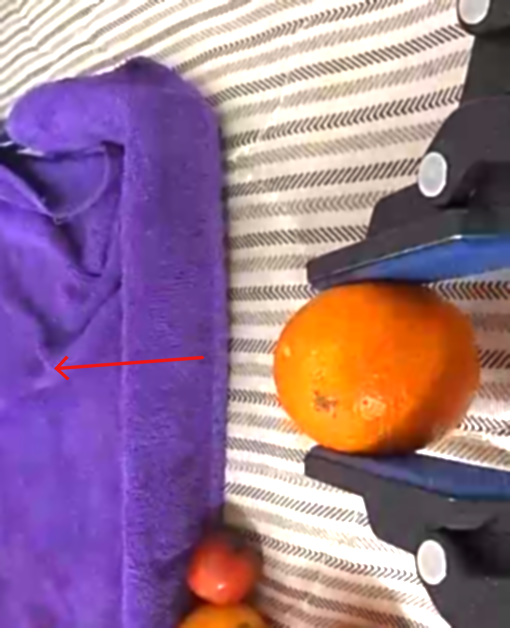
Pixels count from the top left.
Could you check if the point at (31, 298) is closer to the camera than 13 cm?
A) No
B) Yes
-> A)
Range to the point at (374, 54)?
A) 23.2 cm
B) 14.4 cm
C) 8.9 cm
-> B)
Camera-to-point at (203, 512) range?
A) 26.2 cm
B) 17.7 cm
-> B)
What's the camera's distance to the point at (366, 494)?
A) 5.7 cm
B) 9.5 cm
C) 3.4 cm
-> B)
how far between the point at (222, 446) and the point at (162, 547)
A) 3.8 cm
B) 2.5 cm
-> A)
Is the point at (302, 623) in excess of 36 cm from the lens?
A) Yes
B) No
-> B)
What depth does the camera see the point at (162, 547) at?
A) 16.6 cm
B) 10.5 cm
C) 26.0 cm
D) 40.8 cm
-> A)
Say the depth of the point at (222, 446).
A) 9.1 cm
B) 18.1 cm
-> B)
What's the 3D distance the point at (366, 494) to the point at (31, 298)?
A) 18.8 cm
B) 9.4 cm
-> A)
